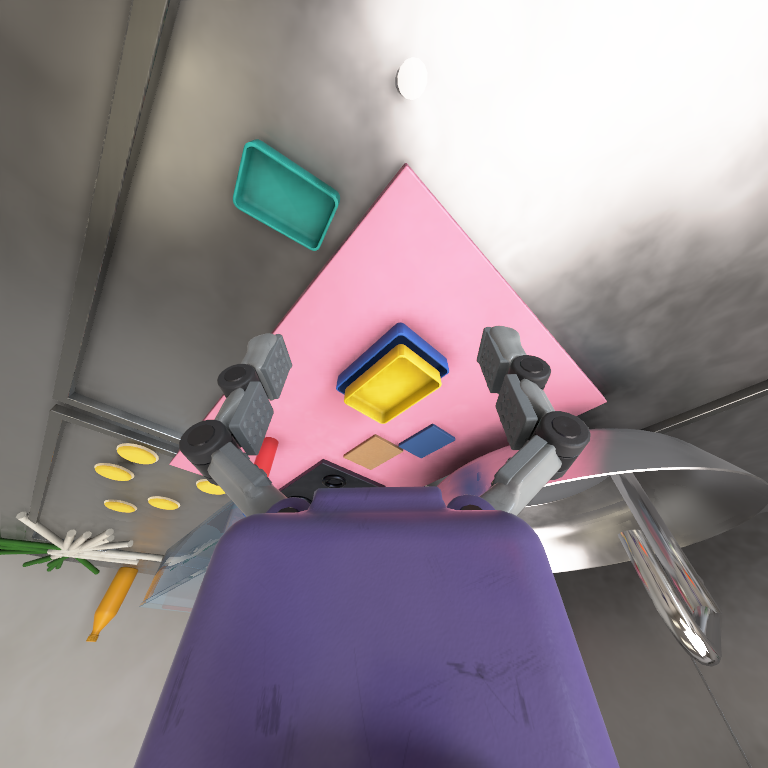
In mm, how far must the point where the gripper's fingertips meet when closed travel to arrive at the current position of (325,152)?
259

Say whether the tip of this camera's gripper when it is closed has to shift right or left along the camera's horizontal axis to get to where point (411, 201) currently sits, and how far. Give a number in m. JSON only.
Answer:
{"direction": "right", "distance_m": 0.028}

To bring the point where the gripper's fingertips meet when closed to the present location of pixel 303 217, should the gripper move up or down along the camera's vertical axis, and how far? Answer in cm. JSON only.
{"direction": "up", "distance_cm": 16.0}

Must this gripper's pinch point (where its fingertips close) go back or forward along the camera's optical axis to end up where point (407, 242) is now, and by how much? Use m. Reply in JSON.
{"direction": "forward", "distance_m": 0.193}

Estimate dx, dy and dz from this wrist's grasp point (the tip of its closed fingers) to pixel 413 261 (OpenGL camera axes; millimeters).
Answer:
(34, 121, -208)

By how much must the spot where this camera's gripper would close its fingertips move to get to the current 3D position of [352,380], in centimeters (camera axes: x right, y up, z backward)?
(-4.8, -1.1, -33.4)

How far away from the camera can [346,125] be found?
0.883 feet

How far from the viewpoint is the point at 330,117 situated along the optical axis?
0.265m

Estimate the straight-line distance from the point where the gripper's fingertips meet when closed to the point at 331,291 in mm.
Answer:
260

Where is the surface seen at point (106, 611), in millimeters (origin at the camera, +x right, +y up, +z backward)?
(-1079, -885, -1168)

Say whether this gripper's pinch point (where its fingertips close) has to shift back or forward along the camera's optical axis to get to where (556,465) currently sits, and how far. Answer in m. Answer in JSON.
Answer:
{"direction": "back", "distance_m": 0.047}

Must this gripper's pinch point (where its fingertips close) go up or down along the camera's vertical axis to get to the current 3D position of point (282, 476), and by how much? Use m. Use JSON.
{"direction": "down", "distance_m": 0.227}

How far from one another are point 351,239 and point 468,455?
474mm

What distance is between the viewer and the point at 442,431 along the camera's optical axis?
0.551 m

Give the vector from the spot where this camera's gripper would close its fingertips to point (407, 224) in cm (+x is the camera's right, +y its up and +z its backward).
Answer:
(2.5, 14.8, -18.1)

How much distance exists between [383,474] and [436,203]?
0.542m

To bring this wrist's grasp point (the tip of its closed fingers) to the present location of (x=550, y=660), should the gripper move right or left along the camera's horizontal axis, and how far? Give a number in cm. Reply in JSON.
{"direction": "right", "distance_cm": 2.4}

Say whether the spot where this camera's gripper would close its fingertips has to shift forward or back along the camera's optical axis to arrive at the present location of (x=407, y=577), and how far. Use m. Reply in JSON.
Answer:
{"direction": "back", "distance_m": 0.080}

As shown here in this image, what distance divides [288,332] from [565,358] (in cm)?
39.5

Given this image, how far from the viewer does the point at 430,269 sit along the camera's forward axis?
0.343m
